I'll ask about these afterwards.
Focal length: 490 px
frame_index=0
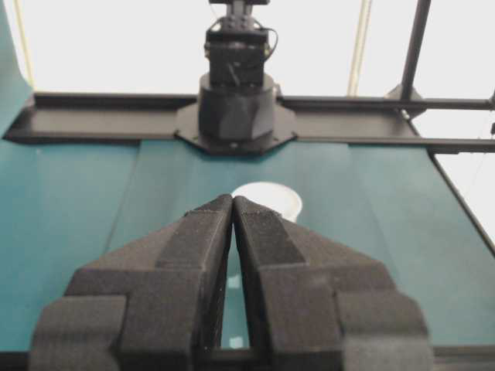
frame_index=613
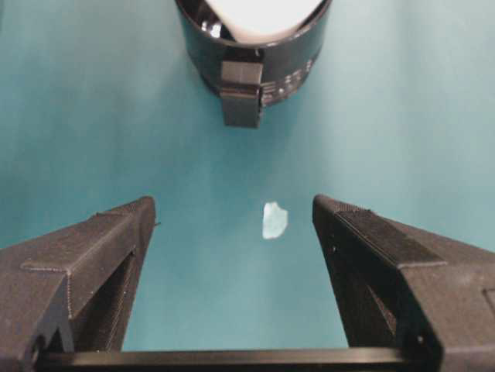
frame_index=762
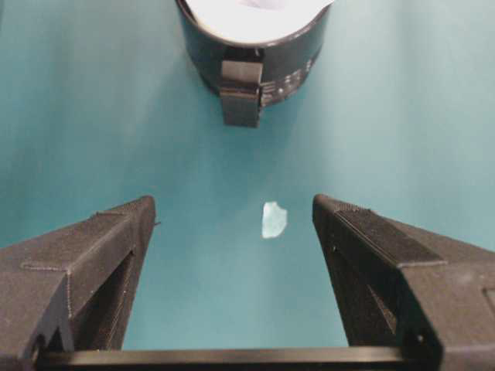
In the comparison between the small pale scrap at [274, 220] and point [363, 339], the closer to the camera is point [363, 339].
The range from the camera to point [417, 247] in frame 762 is 0.11 metres.
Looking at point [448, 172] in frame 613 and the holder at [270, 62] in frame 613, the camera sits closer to the holder at [270, 62] in frame 613.
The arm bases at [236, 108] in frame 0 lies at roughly 0.73 metres from the camera.
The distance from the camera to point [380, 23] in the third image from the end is 1.04 metres.
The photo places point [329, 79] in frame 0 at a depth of 1.11 metres.
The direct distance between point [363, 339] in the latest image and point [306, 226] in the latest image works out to 0.12 metres.
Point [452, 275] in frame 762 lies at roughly 0.09 metres from the camera.
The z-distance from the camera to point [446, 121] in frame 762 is 0.25 metres.
